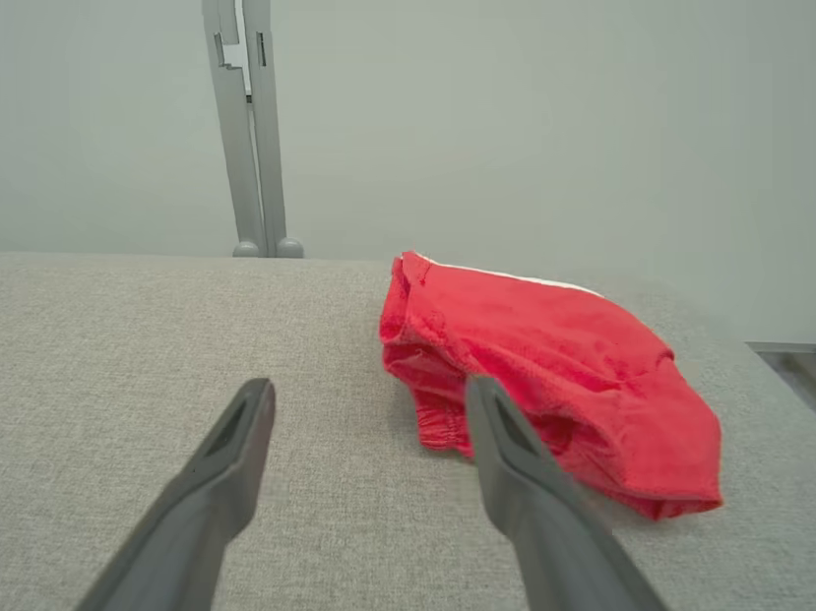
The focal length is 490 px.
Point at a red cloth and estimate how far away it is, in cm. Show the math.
Location: (582, 365)
Edge pixels: (380, 328), (720, 436)
Size in pixels = √((720 - 380)² + (436 - 328)²) = 357 px
Actual size ≈ 14.8 cm
Distance = focal length · actual size / size in pixels = 490 · 14.8 / 357 = 20.3 cm
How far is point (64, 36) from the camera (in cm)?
52.3
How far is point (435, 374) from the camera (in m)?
0.21
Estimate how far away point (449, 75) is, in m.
0.57
